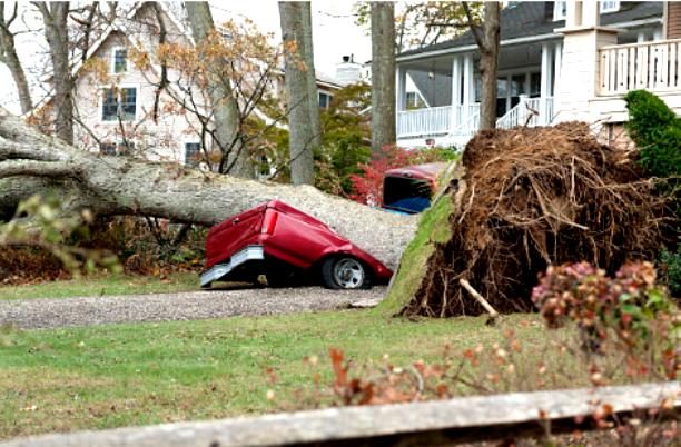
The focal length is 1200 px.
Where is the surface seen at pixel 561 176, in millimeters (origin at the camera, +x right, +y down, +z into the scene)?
(2592, -555, 14062)

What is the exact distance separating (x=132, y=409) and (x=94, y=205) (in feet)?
43.7

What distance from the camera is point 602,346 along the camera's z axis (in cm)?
541

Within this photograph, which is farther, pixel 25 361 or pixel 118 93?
pixel 118 93

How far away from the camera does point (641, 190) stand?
1481 centimetres

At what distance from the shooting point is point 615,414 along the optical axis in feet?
15.9

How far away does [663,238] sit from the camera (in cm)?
1509

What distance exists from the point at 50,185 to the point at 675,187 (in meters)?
11.4

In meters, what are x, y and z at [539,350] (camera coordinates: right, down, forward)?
(1.09, 0.70, 6.56)

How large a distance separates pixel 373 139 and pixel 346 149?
0.76 m

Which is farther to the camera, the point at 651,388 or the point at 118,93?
the point at 118,93

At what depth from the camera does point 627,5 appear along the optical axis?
4012cm

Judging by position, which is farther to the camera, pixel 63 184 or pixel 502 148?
pixel 63 184

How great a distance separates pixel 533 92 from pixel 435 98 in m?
8.81

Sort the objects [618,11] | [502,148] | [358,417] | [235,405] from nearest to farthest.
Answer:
[358,417] < [235,405] < [502,148] < [618,11]

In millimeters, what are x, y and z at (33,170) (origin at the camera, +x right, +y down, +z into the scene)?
(-5148, -888, 20125)

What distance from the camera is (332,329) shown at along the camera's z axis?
12.6 meters

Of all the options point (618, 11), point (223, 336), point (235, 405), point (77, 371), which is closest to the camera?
point (235, 405)

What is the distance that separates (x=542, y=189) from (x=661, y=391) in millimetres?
9269

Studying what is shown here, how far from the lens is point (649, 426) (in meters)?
5.23

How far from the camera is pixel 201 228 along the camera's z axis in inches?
943

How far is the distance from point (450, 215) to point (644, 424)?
8912mm

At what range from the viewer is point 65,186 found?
70.0 feet
